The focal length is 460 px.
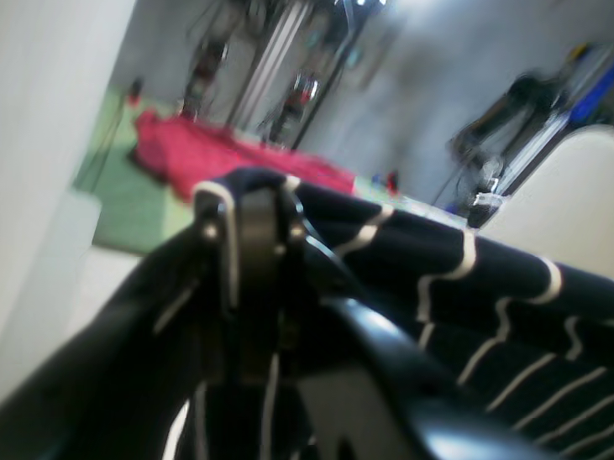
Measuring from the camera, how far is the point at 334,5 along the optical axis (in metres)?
1.32

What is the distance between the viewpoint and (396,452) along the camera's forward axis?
60 mm

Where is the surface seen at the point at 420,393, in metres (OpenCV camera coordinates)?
(0.015, 0.022, 0.063)

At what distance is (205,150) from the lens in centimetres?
114.6

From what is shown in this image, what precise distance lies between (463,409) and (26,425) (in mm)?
55

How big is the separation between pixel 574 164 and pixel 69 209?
100.6 cm

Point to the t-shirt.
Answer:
[540,312]

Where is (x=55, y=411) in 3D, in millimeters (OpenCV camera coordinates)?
(-32, 23, 53)

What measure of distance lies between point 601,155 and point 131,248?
92.9 centimetres

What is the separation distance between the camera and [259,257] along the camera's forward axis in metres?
0.10

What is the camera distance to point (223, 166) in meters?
1.12

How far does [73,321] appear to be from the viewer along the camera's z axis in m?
0.54

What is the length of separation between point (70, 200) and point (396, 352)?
2.551 ft

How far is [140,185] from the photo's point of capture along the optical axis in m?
0.87

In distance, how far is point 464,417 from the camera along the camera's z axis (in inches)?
2.40
